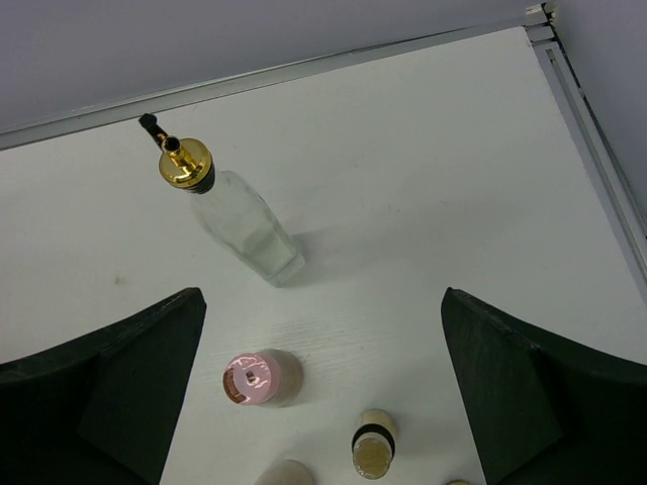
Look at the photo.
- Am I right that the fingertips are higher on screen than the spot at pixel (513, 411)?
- Yes.
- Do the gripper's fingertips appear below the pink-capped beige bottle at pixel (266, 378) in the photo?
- No.
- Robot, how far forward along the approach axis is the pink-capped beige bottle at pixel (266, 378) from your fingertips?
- 61 millimeters.
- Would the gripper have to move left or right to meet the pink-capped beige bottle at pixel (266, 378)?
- Left.
